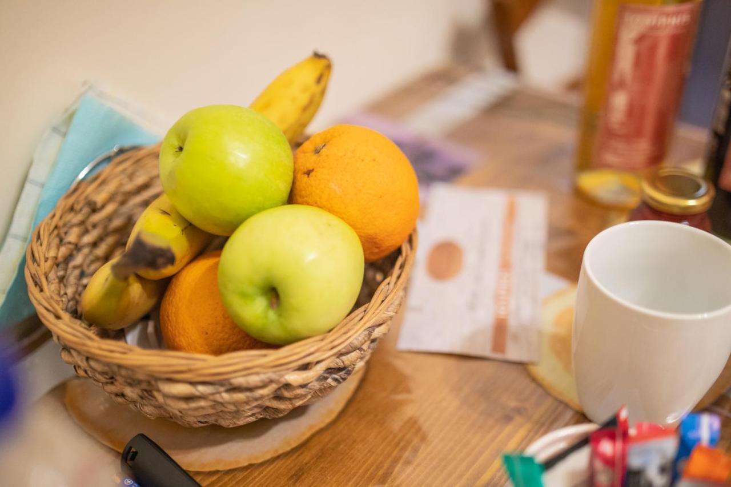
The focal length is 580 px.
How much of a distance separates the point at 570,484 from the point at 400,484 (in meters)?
0.13

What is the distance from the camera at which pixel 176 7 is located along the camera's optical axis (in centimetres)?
63

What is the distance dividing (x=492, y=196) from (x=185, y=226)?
40 centimetres

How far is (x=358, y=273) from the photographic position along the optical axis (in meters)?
0.40

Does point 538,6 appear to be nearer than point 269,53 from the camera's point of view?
No

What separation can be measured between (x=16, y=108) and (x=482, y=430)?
19.3 inches

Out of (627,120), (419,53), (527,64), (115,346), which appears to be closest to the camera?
(115,346)

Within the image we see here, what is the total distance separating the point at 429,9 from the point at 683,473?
85 cm

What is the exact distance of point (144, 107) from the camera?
64 cm

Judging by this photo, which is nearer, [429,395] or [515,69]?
[429,395]

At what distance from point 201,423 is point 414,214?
224 mm

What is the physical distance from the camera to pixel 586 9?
1258mm

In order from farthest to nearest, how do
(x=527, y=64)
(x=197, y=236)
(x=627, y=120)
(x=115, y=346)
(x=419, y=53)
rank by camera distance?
(x=527, y=64), (x=419, y=53), (x=627, y=120), (x=197, y=236), (x=115, y=346)

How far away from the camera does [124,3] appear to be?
1.90 ft

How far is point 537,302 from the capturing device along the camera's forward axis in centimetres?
57

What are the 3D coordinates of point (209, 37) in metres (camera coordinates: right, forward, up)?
(-0.18, 0.68, 0.24)

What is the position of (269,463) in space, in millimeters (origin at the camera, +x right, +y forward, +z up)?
(-72, 433, -165)

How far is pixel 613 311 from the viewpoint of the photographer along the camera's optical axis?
0.36 m

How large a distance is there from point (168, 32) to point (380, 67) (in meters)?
0.39

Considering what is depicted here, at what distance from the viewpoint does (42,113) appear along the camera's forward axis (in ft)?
1.78

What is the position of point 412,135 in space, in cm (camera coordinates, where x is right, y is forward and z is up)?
(7, 84, 16)

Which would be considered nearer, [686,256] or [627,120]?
[686,256]

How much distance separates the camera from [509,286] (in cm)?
59
